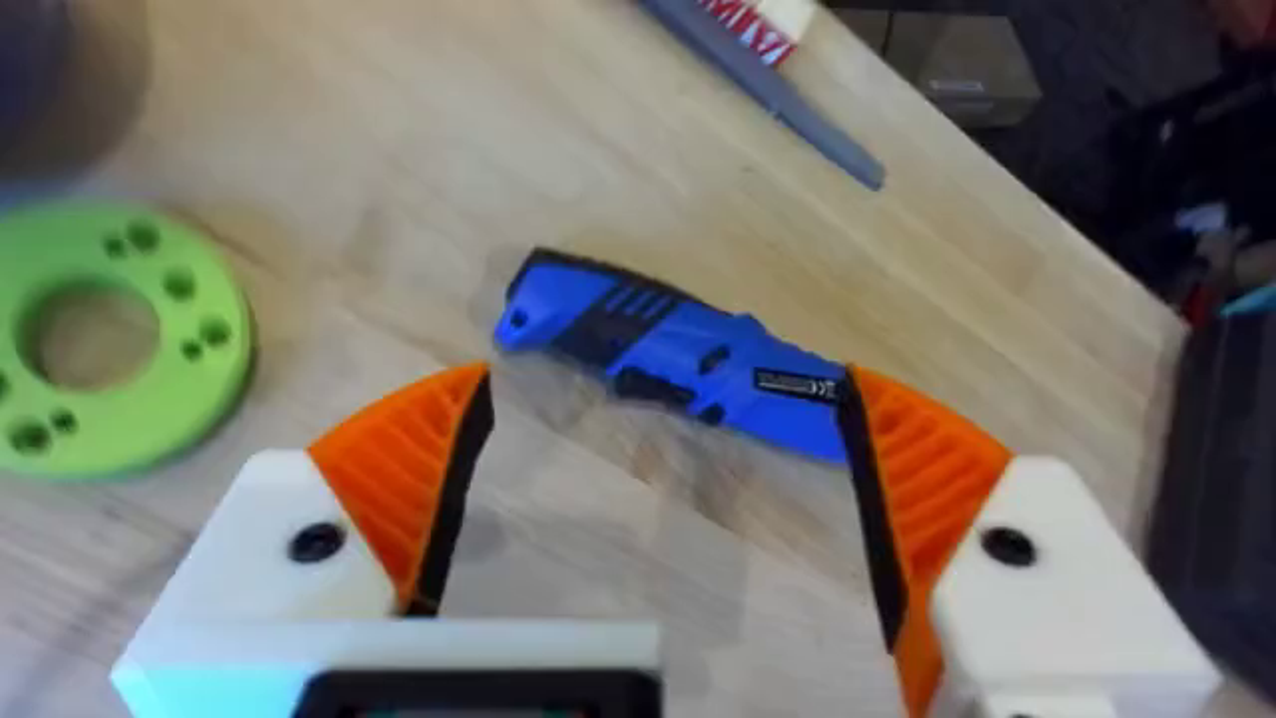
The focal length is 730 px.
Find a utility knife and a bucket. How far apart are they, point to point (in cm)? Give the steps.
Utility knife: pixel (668, 363), depth ≈ 29.8 cm
Bucket: pixel (24, 60), depth ≈ 21.9 cm
Offset across the image ≈ 21.7 cm
Depth offset = 29.8 − 21.9 = 7.9 cm
Distance = √(offset across the image² + depth offset²) = √(21.7² + 7.9²) = 23.1 cm
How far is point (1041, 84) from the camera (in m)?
2.228
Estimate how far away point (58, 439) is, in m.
0.223
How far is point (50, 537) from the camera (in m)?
0.232
